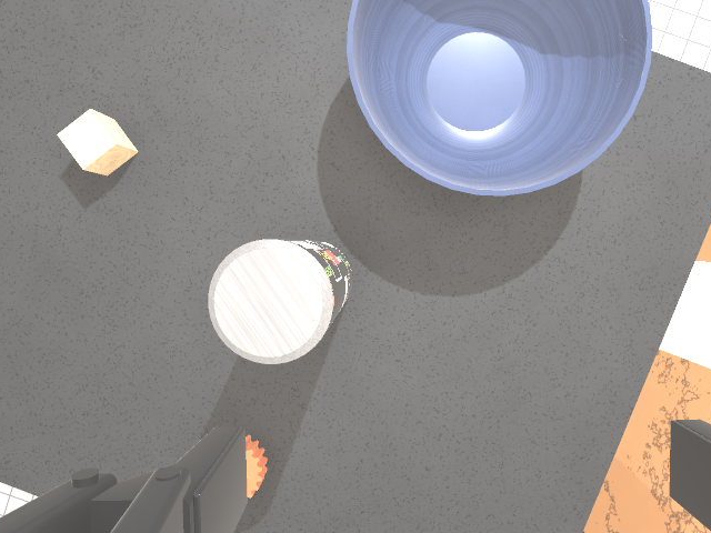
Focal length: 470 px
Which one is closer up, the spot at (203, 333) or the can at (278, 298)?
The can at (278, 298)

Looking at this photo, what's the depth of the spot at (451, 36)?
31.2 cm

Give me the range from the camera to the bowl at (498, 84).
31.2 cm

